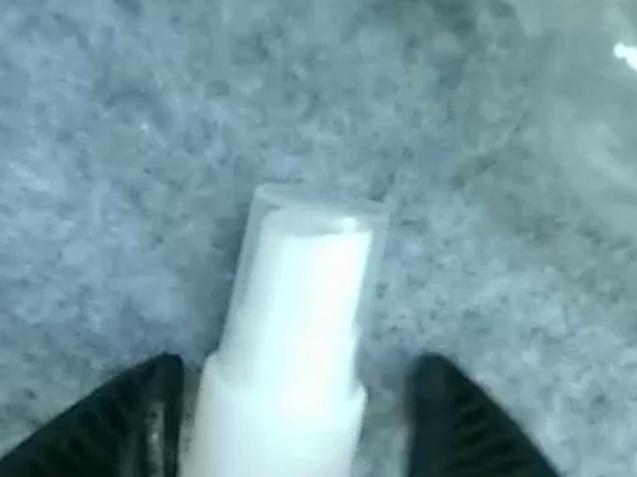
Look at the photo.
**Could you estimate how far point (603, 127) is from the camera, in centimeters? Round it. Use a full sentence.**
Measured from the camera, point (603, 127) is 12 cm away.

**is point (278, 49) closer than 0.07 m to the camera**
nope

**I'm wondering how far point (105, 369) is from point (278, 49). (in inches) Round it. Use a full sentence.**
A string stretched from point (278, 49) to point (105, 369) would measure 2 in.

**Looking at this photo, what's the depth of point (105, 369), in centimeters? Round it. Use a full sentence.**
The z-distance from the camera to point (105, 369) is 12 cm.

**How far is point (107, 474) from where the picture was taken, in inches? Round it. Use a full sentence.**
Point (107, 474) appears at a camera distance of 4 in.

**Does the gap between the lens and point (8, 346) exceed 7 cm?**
yep

